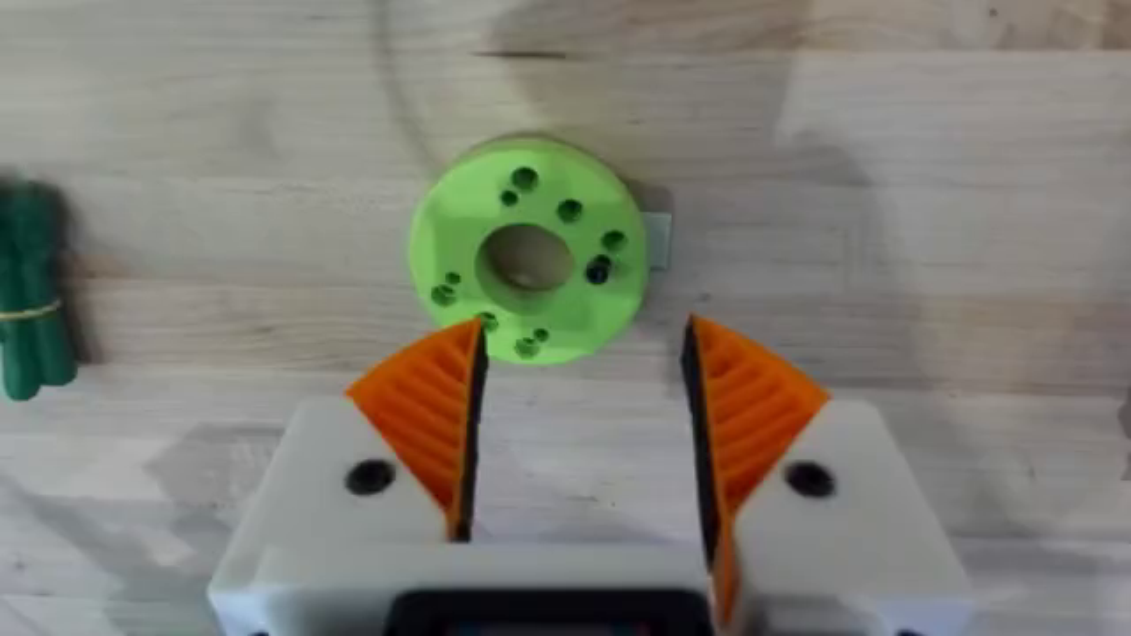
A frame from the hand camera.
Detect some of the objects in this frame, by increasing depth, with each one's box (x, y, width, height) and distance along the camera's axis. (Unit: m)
1. green round disc: [410, 138, 239, 226]; 0.222 m
2. dark green bundle: [0, 184, 78, 217]; 0.278 m

